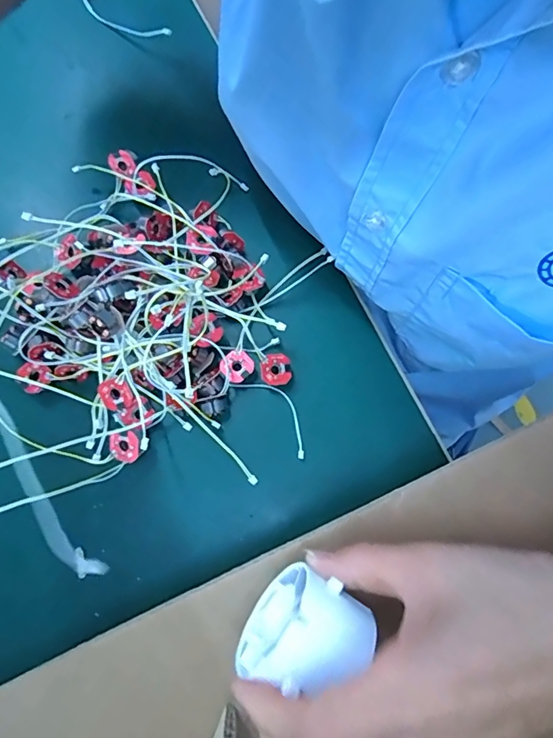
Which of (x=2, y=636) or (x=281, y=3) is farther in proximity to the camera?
(x=2, y=636)

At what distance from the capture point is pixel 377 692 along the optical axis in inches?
5.95

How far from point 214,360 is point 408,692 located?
20.0 cm

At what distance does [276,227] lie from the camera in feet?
1.10

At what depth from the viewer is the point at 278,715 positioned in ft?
0.52

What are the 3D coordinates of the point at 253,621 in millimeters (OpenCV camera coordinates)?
(-10, 111, 207)

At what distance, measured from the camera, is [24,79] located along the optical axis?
13.95 inches

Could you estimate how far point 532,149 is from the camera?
160 millimetres

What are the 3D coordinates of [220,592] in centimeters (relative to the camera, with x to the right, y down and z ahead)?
(-2.6, 10.5, 22.3)

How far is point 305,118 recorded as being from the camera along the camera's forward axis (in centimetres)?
20.8

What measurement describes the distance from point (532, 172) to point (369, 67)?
0.07 meters

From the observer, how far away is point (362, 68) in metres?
0.17

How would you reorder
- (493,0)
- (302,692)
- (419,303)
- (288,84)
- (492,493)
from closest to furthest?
(493,0) → (302,692) → (288,84) → (492,493) → (419,303)

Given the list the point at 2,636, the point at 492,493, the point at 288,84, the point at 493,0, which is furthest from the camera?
the point at 2,636

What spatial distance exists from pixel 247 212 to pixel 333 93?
15.7 centimetres

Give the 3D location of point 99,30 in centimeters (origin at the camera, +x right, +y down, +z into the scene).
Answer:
(-13.7, -26.2, 36.6)

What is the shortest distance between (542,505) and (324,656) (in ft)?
0.42

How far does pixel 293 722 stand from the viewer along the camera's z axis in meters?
0.15

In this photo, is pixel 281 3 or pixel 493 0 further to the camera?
pixel 281 3

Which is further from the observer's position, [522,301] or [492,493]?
[492,493]

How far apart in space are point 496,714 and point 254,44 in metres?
0.26

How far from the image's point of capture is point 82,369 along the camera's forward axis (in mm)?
294

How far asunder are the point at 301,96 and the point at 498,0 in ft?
0.27
